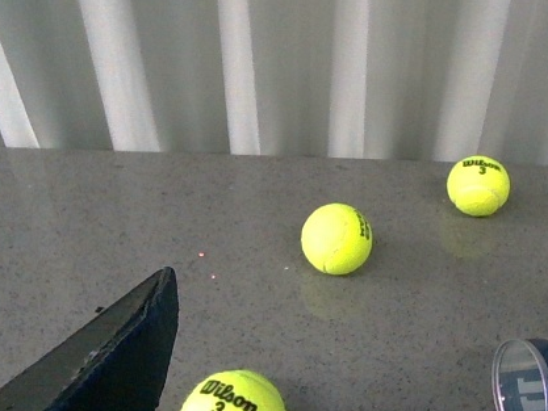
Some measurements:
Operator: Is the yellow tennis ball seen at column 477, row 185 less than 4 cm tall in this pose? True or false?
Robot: false
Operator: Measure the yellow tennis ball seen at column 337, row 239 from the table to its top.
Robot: about 6.2 cm
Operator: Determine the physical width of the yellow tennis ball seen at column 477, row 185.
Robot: about 6.7 cm
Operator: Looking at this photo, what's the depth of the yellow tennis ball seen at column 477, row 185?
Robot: about 57.3 cm
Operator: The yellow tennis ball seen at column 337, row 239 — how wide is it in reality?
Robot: about 6.6 cm
